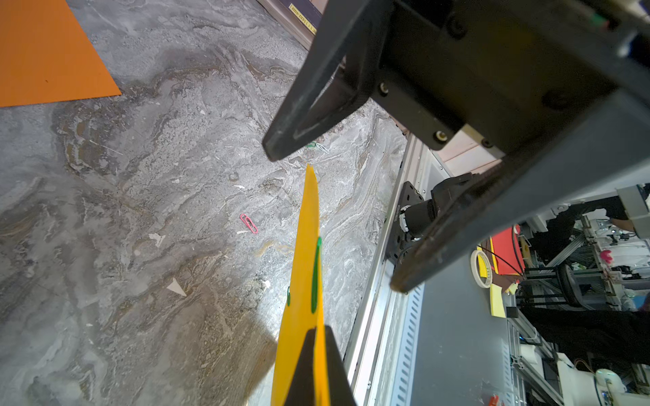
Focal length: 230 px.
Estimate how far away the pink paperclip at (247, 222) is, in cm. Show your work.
Actual span ≈ 2.9 cm
Endpoints: (241, 214), (257, 233)
Apparent span = √((257 - 241)² + (233 - 214)²) = 25 px
Distance = focal length · actual span / apparent span = 230 · 2.9 / 25 = 26.7 cm
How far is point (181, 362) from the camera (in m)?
0.204
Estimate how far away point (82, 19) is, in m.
0.234
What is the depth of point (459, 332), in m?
0.474
